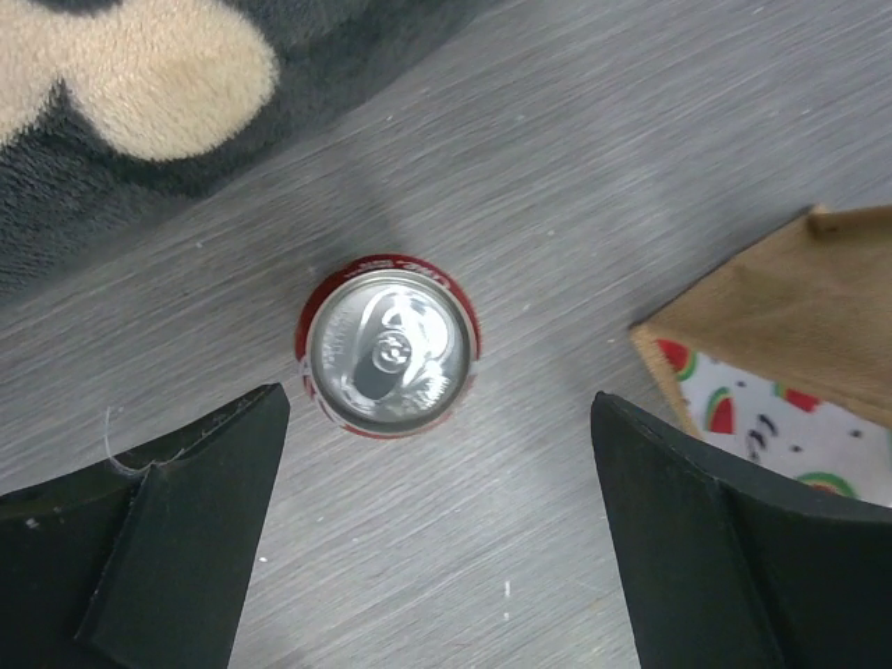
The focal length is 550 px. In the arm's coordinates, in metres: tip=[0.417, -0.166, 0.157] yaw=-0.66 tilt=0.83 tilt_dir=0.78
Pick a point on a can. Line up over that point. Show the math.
Can: pixel (388, 328)
Spot straight below the gripper: (425, 383)
Gap right in the picture ≈ -0.013 m
Gap up in the picture ≈ 0.018 m
Picture right, in the arm's axes = (cos(yaw), sin(yaw)) = (cos(-0.66), sin(-0.66)) = (0.790, -0.613)
Picture up, in the arm's axes = (-sin(yaw), cos(yaw)) = (0.613, 0.790)
Move = gap right × picture right + gap up × picture up = -0.013 × (0.790, -0.613) + 0.018 × (0.613, 0.790) = (0.001, 0.022) m
Target = tip + move = (0.417, -0.166) + (0.001, 0.022) = (0.418, -0.144) m
Distance to move = √(0.001² + 0.022²) = 0.022 m
Lined up to begin with (within 0.02 m)? 0.022 ≥ 0.02, so no
